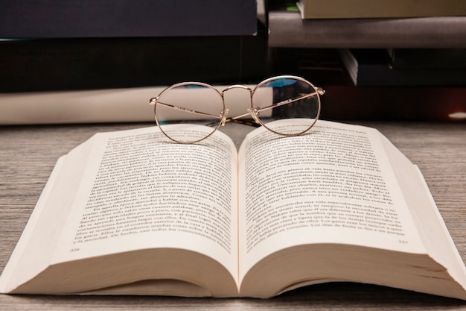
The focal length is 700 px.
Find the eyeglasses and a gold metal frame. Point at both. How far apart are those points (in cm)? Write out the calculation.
Eyeglasses: at (216, 112), depth ≈ 55.7 cm
Gold metal frame: at (238, 117), depth ≈ 54.9 cm
Gap in the image plane ≈ 1.8 cm
Depth gap = 55.7 - 54.9 = 0.8 cm
Total distance = sqrt(gap in the image plane^2 + depth gap^2) = sqrt(1.8^2 + 0.8^2) = 2.0 cm
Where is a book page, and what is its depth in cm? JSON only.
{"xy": [320, 192], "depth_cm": 45.8}
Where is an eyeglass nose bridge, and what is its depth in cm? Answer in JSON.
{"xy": [237, 87], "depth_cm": 53.2}
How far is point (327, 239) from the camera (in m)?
0.42
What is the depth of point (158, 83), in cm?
60.2
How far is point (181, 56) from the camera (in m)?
0.59
